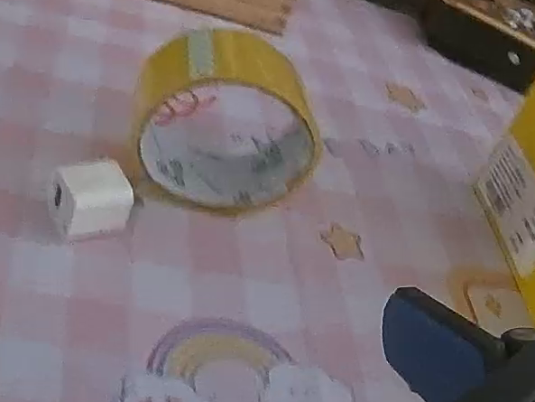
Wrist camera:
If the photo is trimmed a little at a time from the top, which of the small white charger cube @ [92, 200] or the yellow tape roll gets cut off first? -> the yellow tape roll
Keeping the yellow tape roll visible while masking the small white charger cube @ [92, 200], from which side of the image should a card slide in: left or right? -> left
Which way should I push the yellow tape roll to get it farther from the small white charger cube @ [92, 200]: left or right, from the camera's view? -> right
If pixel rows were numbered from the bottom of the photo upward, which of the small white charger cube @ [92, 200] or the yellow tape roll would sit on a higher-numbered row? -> the yellow tape roll
